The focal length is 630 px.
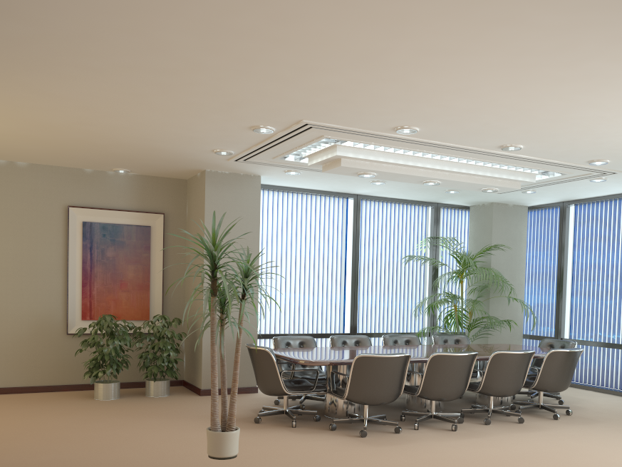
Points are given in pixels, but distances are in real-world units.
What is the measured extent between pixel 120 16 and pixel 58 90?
172 centimetres

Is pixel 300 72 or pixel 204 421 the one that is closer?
pixel 300 72

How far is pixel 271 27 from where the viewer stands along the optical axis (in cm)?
396

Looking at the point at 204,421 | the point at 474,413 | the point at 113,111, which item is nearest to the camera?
the point at 113,111

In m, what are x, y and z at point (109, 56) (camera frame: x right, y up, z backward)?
(-1.38, 1.20, -4.54)

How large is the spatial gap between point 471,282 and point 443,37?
6.68m

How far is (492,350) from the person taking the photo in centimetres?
801

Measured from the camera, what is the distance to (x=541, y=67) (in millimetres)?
4456

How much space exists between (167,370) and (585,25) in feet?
20.9

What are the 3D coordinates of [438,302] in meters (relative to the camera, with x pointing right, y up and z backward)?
(1.96, -1.06, -9.56)

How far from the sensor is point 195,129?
21.2 ft

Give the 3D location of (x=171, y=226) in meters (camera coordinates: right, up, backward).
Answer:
(-2.03, 0.09, -9.28)

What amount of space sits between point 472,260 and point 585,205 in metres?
2.23

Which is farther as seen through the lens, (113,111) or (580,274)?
(580,274)

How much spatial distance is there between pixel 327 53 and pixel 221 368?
7.80ft

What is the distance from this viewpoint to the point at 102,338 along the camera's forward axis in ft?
27.2

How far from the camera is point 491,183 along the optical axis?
318 inches

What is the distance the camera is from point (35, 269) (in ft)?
27.7

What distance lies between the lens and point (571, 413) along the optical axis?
296 inches

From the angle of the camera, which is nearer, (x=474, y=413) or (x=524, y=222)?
(x=474, y=413)

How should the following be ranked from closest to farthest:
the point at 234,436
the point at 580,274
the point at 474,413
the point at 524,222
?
the point at 234,436 < the point at 474,413 < the point at 580,274 < the point at 524,222

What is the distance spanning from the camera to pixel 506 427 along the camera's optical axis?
6758mm

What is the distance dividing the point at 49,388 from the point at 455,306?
5.95 metres
